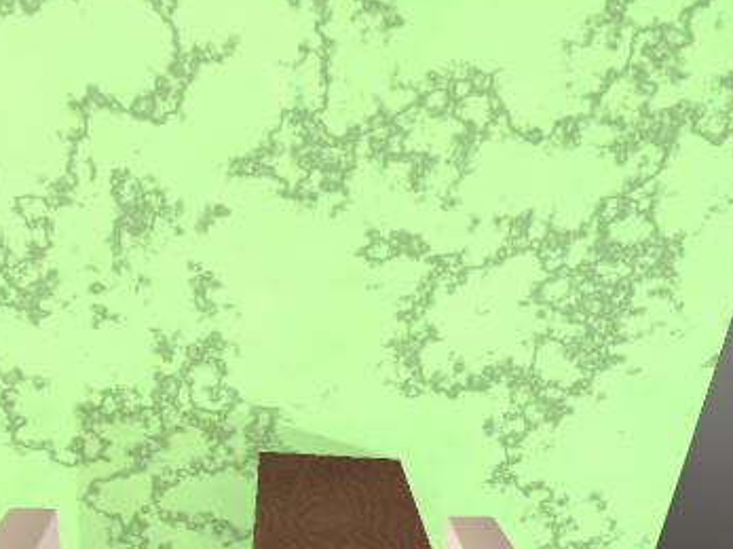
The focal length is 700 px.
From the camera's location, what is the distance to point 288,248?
0.284m

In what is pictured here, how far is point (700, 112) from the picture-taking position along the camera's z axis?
0.295 m

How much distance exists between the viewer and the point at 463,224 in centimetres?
29.3

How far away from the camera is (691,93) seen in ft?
0.960

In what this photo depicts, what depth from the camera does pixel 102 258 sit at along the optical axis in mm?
274

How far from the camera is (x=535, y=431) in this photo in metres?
0.324

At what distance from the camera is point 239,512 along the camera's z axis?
0.315 meters
